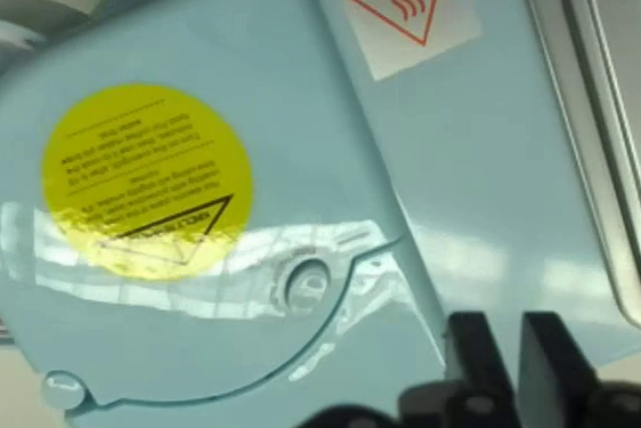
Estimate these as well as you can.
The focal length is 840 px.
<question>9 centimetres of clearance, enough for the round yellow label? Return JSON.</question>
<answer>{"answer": true}</answer>
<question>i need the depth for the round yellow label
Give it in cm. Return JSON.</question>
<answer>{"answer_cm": 25.8}</answer>
